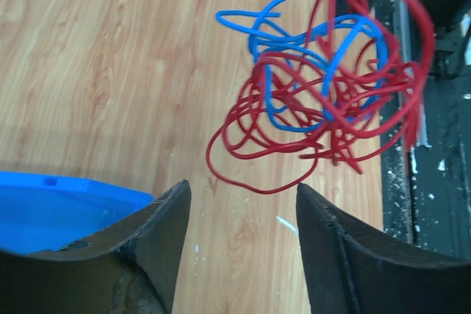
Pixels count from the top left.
If we only count the gripper's forward direction, how far is the blue bin located at column 26, row 212 from the fingertips?
0.079 meters
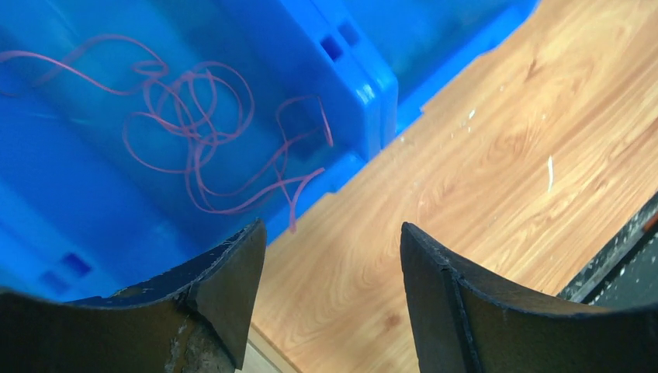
If we only count the gripper's forward direction, how far is the blue bin located at column 103, row 221 from the fingertips?
0.013 meters
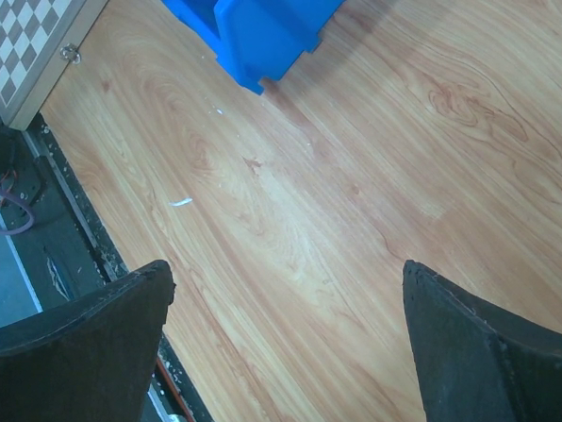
If we only count the gripper's forward direction, how far is the blue bin located at column 256, row 32 from the fingertips?
0.243 meters
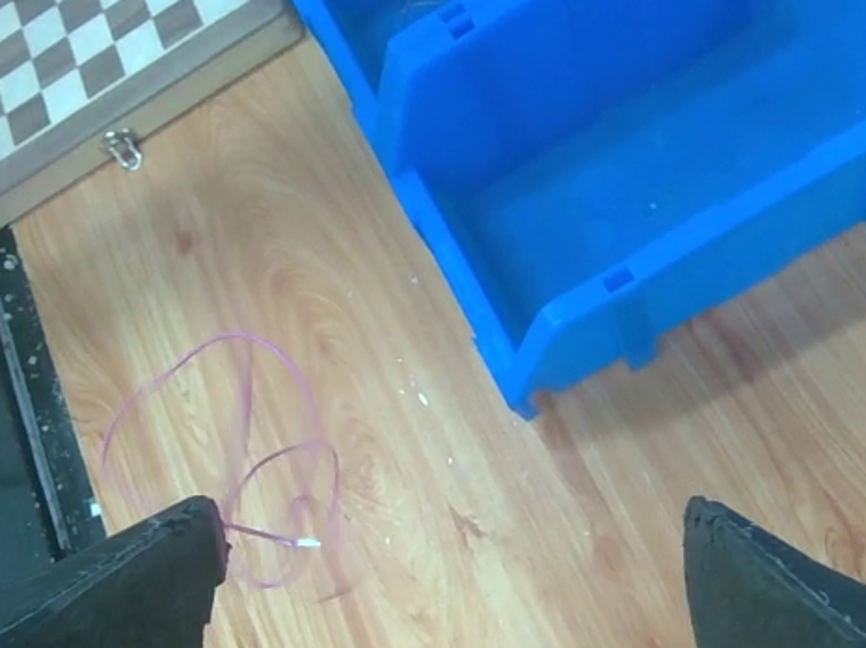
If we only count the gripper's forward direction, how far is the blue bin located at column 634, row 135 from the fingertips?
0.319 meters
